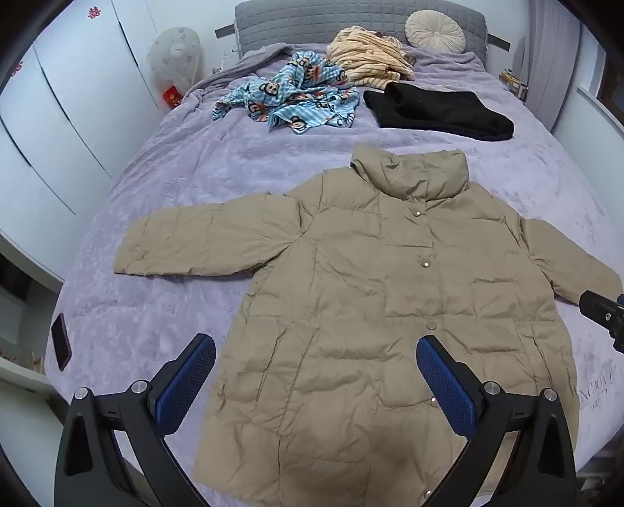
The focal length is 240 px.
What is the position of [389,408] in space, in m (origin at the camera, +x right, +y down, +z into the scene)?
(0.085, 0.160, 0.228)

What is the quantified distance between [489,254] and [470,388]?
0.327m

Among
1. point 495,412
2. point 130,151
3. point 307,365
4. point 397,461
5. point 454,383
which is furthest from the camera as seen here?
point 130,151

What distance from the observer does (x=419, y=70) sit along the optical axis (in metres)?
0.792

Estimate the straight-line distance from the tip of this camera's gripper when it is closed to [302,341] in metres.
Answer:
0.177

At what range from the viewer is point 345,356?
0.917 feet

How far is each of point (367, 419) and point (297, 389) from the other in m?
0.092

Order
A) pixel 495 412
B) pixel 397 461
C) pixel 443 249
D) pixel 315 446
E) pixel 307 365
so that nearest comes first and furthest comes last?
pixel 495 412
pixel 397 461
pixel 315 446
pixel 307 365
pixel 443 249

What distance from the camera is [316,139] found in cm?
54.3

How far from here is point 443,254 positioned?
328mm

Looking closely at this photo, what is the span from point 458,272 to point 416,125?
45.9cm

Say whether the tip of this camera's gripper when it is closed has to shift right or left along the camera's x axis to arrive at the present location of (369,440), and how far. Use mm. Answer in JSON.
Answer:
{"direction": "right", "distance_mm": 61}

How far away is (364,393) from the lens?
0.808 feet

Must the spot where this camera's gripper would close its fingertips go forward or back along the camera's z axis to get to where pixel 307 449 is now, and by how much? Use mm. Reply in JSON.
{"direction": "forward", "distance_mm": 89}

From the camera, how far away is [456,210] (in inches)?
14.47

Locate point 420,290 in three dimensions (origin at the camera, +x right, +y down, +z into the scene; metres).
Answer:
(0.149, 0.034, 0.312)

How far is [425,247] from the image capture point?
344 mm

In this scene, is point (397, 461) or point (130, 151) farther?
point (130, 151)

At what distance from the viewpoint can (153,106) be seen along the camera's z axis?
1.297 m

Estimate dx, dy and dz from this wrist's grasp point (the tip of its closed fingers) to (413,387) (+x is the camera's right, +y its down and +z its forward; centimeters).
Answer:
(11.4, 10.5, 10.4)

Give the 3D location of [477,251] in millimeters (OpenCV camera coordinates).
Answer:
(254, -22, 313)

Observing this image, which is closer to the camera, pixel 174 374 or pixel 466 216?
pixel 174 374

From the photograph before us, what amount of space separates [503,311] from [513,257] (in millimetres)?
92

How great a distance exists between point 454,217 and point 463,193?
5.9 cm

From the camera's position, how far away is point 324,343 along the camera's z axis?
291 millimetres

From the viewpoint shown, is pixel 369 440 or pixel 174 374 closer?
pixel 174 374

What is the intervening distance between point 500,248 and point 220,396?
0.465 meters
